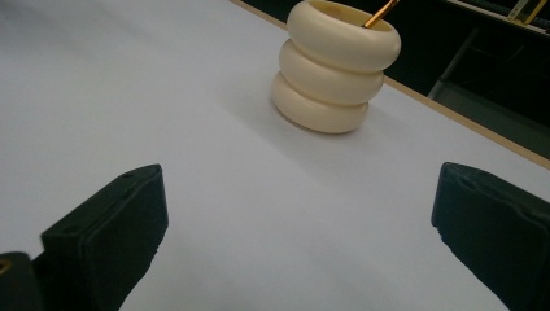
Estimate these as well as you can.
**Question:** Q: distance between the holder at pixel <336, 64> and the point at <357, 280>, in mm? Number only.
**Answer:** 161

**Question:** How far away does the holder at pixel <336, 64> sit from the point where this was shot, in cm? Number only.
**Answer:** 23

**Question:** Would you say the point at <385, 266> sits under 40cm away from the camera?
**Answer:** Yes.

